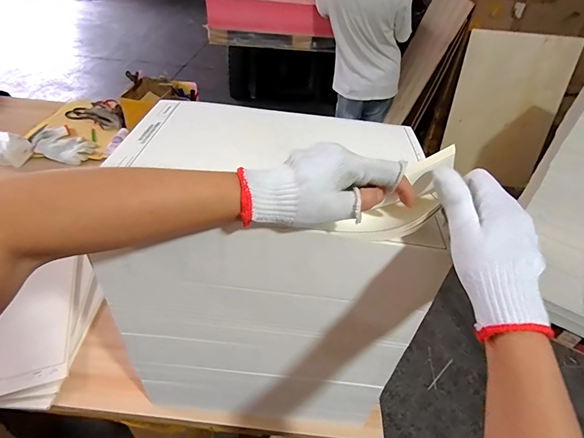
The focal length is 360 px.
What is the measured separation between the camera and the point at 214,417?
2.038ft

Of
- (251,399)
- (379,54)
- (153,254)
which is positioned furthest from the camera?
(379,54)

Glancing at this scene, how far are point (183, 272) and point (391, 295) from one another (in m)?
0.229

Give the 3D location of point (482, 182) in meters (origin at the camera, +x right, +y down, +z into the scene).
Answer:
(0.166, -0.031, 0.312)

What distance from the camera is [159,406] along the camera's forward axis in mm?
623

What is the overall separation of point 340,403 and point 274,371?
154mm

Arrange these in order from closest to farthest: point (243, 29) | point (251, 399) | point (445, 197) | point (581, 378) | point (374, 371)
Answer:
point (445, 197)
point (374, 371)
point (251, 399)
point (581, 378)
point (243, 29)

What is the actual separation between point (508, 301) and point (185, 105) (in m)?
0.473

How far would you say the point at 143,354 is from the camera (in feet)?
1.667

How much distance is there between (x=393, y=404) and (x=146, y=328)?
4.346 ft

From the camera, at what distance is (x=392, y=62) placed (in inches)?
78.71

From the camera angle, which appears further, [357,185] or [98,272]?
[98,272]

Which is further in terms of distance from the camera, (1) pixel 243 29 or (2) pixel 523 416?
(1) pixel 243 29

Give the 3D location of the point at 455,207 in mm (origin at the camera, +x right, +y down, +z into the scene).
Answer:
(139, -9, 304)

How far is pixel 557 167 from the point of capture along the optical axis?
6.042 feet

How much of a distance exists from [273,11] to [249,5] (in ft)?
0.476

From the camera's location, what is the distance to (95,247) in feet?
0.959

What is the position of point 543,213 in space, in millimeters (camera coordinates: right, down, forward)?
(1339, -27, 1907)

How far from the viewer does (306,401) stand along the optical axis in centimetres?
57.3

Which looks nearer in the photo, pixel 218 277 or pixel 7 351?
pixel 218 277

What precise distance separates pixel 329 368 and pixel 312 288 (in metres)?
0.177

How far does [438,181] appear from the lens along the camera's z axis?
31.5cm

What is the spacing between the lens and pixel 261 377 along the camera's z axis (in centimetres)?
53.1
